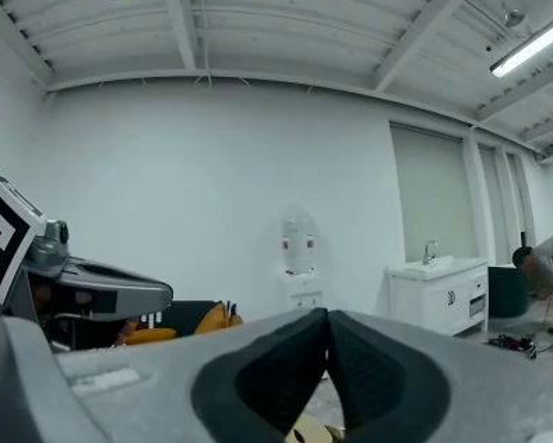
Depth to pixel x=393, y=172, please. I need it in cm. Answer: I'd say 202 centimetres.
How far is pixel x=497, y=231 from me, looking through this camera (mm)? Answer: I'd say 2351 millimetres.
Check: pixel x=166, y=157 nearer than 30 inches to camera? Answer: No.
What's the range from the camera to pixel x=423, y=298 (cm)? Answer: Somewhere near 141 centimetres.
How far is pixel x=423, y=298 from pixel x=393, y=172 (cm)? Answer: Approximately 134 centimetres.
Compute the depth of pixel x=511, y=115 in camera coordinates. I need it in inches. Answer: It's roughly 73 inches from the lens.
